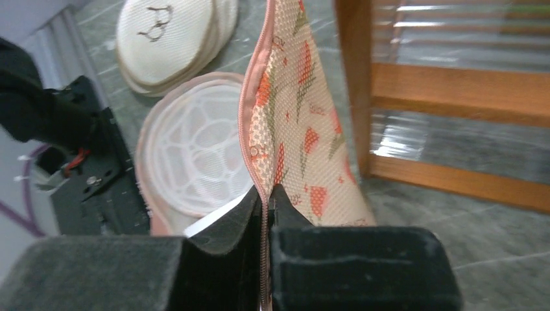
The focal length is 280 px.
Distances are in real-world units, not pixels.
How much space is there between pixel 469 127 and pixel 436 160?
42 millimetres

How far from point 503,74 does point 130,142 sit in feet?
1.27

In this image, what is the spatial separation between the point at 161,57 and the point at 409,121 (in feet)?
1.00

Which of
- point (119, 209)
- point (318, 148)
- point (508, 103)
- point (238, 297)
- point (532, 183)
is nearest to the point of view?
point (238, 297)

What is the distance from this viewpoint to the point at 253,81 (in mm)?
125

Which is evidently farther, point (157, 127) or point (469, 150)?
point (157, 127)

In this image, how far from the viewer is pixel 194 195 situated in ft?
0.98

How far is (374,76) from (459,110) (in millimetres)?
37

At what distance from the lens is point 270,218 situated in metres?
0.09

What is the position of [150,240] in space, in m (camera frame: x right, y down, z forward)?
(-0.015, 0.010, 0.033)

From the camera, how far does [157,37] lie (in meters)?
0.36

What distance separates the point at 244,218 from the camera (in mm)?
92

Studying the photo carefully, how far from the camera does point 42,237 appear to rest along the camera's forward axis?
0.36 meters

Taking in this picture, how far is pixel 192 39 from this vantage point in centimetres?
34.8

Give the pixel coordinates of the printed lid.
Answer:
(295,122)

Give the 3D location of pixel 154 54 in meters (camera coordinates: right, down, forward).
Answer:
(-0.163, -0.130, 0.363)

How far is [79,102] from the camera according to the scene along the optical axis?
16.15 inches

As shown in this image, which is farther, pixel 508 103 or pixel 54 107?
pixel 54 107
